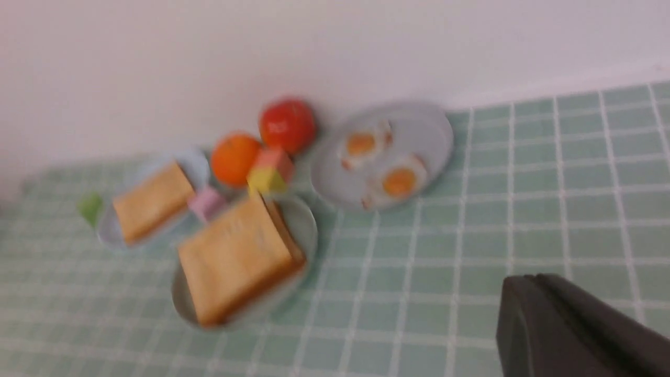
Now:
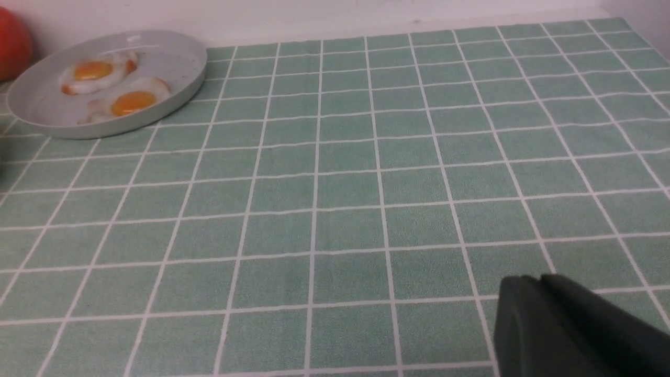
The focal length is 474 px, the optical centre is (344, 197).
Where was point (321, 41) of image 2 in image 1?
[554, 98]
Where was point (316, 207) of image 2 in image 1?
hidden
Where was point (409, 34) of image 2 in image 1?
[649, 86]
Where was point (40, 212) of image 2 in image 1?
[352, 281]
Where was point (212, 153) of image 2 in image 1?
[469, 234]
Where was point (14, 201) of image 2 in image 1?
[332, 270]
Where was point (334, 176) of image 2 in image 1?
[583, 263]
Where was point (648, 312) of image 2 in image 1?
out of view
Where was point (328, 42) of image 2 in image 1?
[562, 99]
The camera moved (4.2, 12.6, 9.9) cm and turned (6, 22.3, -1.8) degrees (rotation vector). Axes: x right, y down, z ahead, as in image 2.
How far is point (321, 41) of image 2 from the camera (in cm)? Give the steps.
Same point in image 1: (554, 98)
Lens distortion: small
Corrected for the turn = (554, 98) rotated by (-6, -22.3, 1.8) degrees = (357, 159)
Disparity in y = 159 − 41 = 118 px
Pixels from centre = 159 − 197 = -38 px
Depth = (focal length × move down − pixels from centre × move ahead) ÷ disparity = (474 × 12.6 − (-38) × 9.9) ÷ 118 = (5972.4 − (-376.2)) ÷ 118 = 6348.6 ÷ 118 = 53.8 cm
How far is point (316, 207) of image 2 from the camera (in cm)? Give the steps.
Same point in image 1: hidden, so can't triangulate
Estimated depth ≈ 34.2 cm
